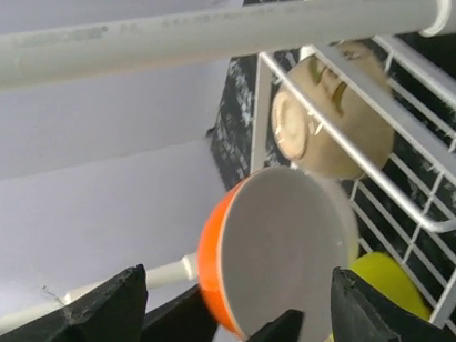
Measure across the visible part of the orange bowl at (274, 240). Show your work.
True size ≈ 10.1 cm
Edges: (252, 334), (294, 170)
Apparent size = sqrt((294 - 252)^2 + (334 - 170)^2) = 169 px
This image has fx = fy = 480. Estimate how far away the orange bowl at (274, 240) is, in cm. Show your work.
Depth = focal length * true size / apparent size = 480 * 10.1 / 169 = 28.7 cm
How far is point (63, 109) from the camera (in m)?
0.812
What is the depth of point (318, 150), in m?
0.380
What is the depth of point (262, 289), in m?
0.267
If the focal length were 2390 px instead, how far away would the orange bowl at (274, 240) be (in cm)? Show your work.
Depth = focal length * true size / apparent size = 2390 * 10.1 / 169 = 142.8 cm
